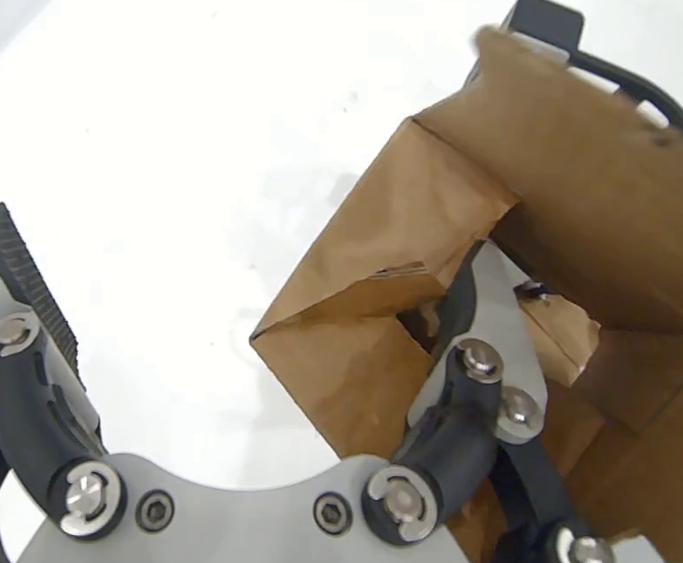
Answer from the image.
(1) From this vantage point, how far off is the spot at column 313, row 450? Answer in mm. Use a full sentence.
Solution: The camera is separated from the spot at column 313, row 450 by 399 mm.
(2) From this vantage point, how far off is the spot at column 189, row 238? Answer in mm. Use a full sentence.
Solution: The camera is separated from the spot at column 189, row 238 by 381 mm.
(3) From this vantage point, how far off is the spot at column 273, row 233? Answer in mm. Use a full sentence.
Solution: The camera is separated from the spot at column 273, row 233 by 394 mm.
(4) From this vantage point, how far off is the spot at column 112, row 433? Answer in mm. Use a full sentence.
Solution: The camera is separated from the spot at column 112, row 433 by 368 mm.
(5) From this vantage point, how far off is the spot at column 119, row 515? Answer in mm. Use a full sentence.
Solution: The camera is separated from the spot at column 119, row 515 by 55 mm.
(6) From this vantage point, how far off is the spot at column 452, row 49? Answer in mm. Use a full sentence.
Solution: The camera is separated from the spot at column 452, row 49 by 414 mm.
